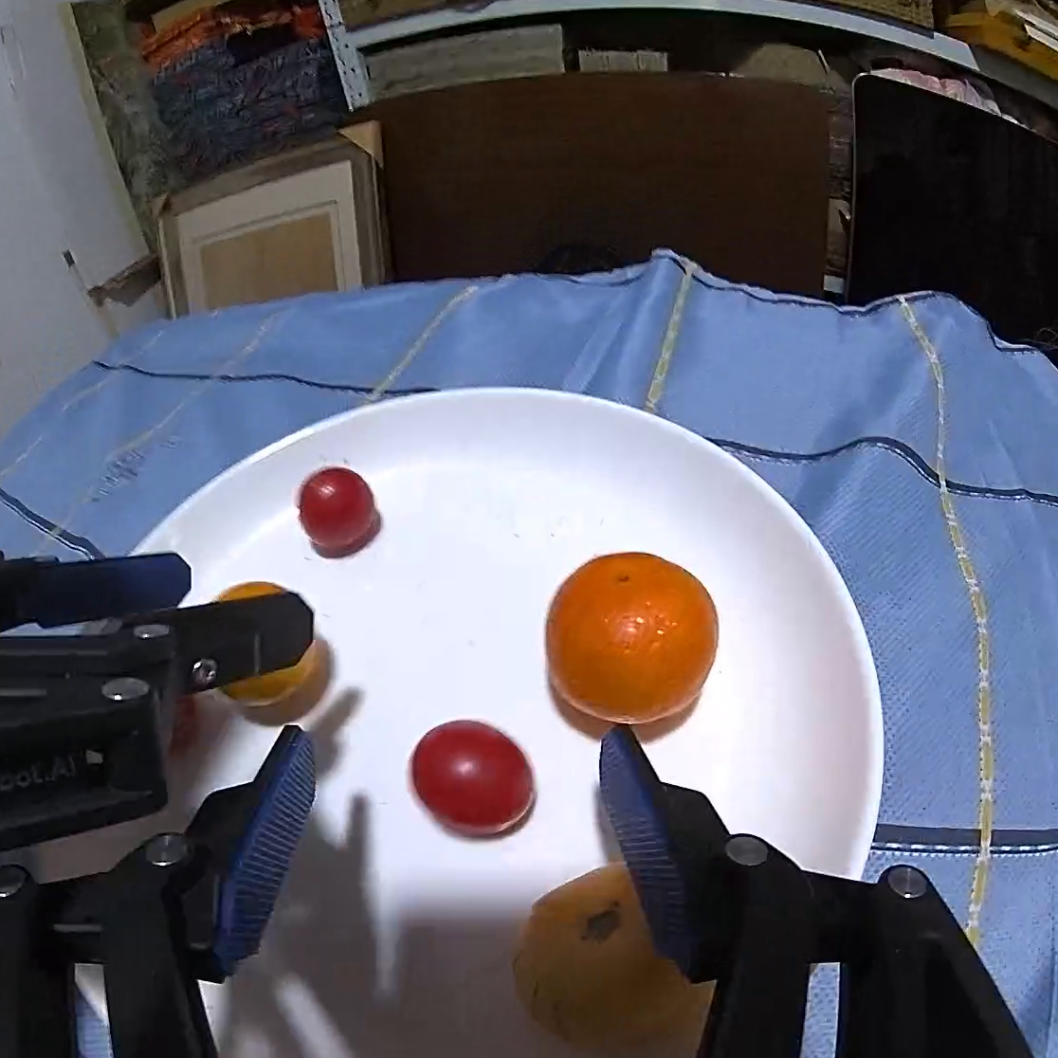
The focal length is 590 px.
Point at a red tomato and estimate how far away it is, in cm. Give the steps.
Position in the image: (471, 777)
Opposite edges: (433, 818), (512, 739)
Apparent size = sqrt((512 - 433)^2 + (818 - 739)^2) = 112 px
True size: about 2.7 cm
Distance = focal length * true size / apparent size = 590 * 2.7 / 112 = 14.2 cm
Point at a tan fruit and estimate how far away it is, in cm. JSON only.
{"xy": [599, 967], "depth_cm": 9.1}
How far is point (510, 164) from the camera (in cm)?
85.6
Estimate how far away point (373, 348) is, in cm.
34.7
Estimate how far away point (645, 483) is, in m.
0.196
